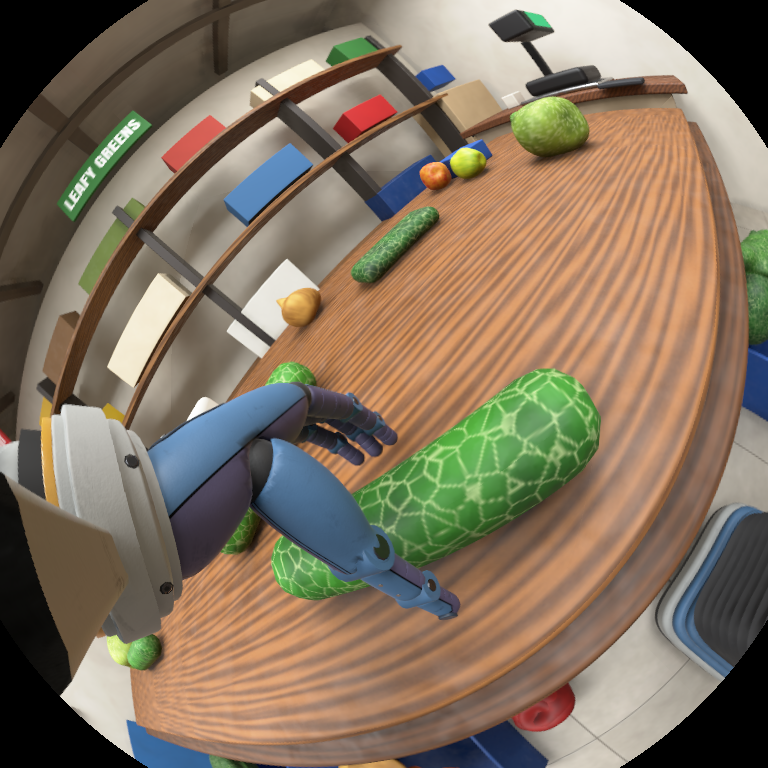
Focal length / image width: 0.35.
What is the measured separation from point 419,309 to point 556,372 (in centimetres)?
27.5

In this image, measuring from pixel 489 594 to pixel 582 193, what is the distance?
0.535 metres

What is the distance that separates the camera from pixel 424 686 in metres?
0.103

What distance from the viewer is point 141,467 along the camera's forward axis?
0.142ft

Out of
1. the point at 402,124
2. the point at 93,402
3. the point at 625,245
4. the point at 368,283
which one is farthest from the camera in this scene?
the point at 402,124

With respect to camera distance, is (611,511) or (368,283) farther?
(368,283)

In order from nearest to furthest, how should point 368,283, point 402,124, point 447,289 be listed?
1. point 447,289
2. point 368,283
3. point 402,124

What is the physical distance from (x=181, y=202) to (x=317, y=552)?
2196mm

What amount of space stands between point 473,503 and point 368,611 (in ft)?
0.490

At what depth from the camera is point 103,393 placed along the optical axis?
1.323m

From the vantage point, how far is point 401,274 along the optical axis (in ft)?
1.661

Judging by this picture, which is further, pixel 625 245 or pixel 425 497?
pixel 625 245

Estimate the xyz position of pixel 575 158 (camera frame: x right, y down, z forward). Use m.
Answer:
(0.433, -0.510, 0.349)

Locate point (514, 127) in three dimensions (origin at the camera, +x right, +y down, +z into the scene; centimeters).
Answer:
(31.7, -62.3, 39.2)

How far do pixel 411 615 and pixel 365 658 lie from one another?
0.063 metres

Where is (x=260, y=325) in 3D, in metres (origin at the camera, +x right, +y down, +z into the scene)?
(-0.685, -0.324, 1.376)

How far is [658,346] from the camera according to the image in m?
0.131

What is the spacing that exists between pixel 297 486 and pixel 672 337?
26.6 centimetres

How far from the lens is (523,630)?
100 millimetres

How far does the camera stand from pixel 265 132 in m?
1.230

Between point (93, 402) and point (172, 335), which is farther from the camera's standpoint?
point (93, 402)

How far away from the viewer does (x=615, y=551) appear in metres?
0.095

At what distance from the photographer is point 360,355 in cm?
42.0
